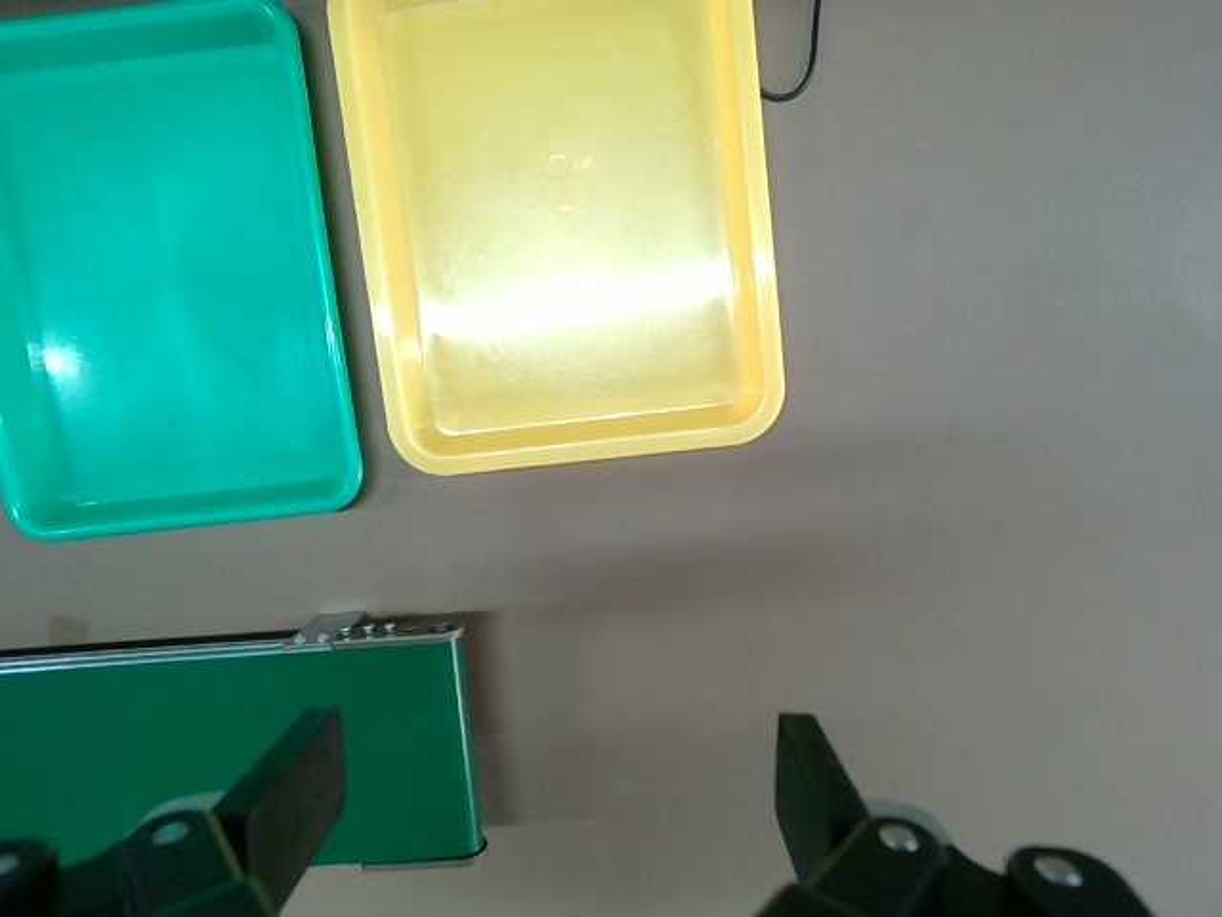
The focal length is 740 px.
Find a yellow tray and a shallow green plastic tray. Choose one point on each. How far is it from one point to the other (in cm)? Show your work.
Yellow tray: pixel (558, 153), depth ≈ 49.5 cm
Shallow green plastic tray: pixel (176, 377), depth ≈ 51.8 cm
Gap in the image plane ≈ 30.9 cm
Depth gap = 51.8 - 49.5 = 2.3 cm
Distance = √(gap in the image plane² + depth gap²) = √(30.9² + 2.3²) = 31.0 cm
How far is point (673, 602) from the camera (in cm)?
53.3
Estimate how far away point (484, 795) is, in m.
0.555
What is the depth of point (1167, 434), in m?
0.512
